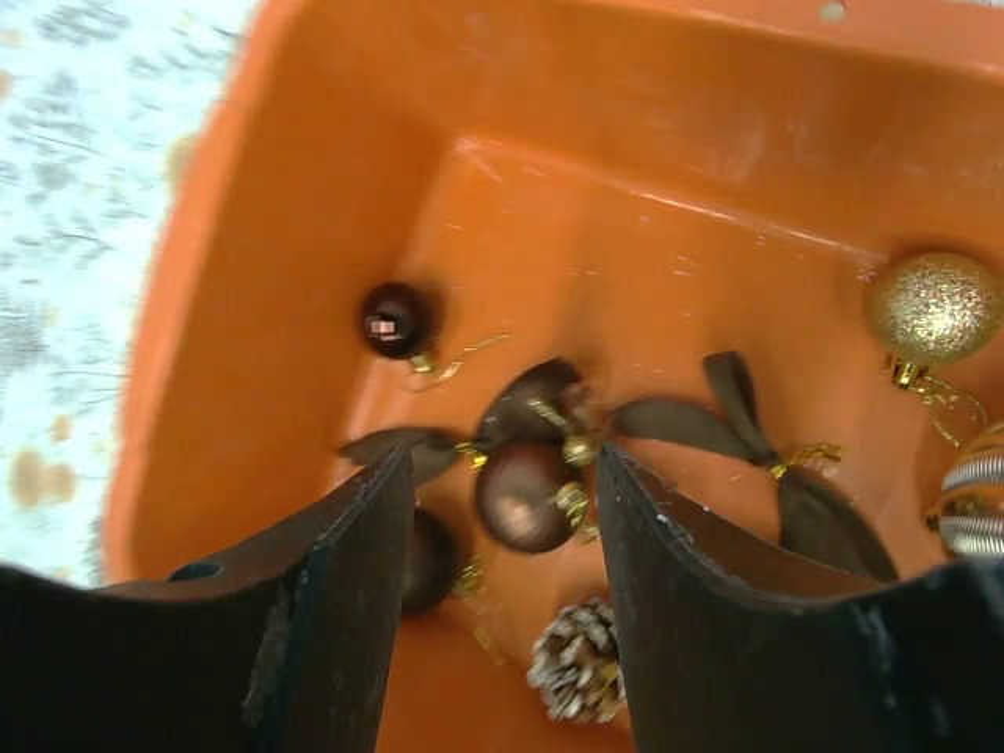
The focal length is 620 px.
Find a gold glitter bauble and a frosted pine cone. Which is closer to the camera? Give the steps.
Gold glitter bauble: pixel (937, 308), depth: about 19.4 cm
Frosted pine cone: pixel (574, 662), depth: about 23.6 cm
Comparison: 19.4 < 23.6
Closer: gold glitter bauble
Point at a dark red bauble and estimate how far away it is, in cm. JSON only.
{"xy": [526, 494], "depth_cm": 24.1}
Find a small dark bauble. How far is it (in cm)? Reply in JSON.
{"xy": [392, 317], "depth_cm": 27.9}
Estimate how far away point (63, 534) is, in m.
0.431
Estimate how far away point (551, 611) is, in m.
0.277
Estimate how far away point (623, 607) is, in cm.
10.9
